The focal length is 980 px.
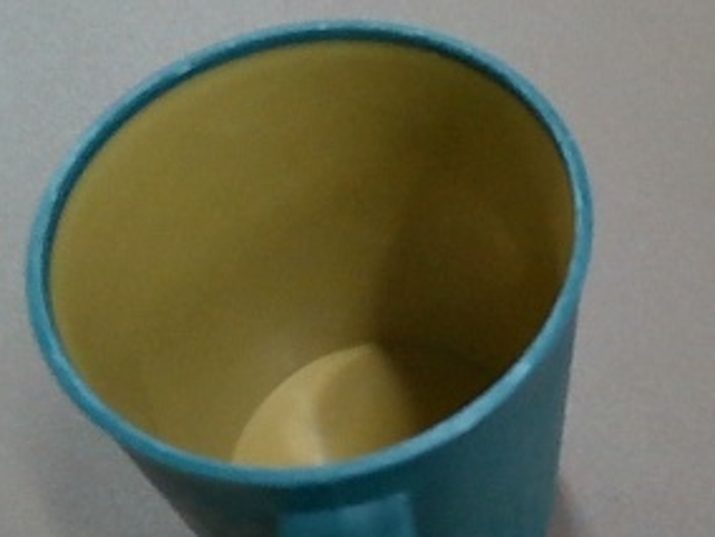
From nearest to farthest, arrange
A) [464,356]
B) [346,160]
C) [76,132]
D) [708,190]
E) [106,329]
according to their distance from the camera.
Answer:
1. [106,329]
2. [346,160]
3. [464,356]
4. [708,190]
5. [76,132]

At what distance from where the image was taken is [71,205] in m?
0.154

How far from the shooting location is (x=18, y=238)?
0.280 metres

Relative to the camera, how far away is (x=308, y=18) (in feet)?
1.047

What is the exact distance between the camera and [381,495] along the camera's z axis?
0.396ft

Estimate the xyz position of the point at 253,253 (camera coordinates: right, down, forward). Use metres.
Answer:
(-0.020, -0.003, 0.200)

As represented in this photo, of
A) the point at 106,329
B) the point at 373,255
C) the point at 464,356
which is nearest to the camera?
the point at 106,329

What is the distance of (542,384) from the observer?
5.15 inches

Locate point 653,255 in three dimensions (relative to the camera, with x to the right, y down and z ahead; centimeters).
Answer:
(7.7, -0.3, 24.9)

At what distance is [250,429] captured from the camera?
0.759 ft

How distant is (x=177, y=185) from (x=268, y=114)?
0.020m

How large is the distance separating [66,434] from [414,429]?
8.4 cm

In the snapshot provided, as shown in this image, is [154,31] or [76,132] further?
[154,31]

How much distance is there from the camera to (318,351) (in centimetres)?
23.7

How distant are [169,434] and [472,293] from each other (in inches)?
2.73

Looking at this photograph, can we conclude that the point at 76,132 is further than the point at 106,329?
Yes

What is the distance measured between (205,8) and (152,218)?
6.78 inches

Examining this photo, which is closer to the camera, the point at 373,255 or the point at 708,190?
the point at 373,255

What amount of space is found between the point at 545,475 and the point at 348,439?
69mm

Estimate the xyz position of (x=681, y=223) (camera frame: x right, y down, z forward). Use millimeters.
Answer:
(86, -12, 253)

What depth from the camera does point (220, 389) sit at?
0.710 ft

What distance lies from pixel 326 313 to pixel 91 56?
0.461 feet

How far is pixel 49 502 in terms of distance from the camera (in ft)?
0.757
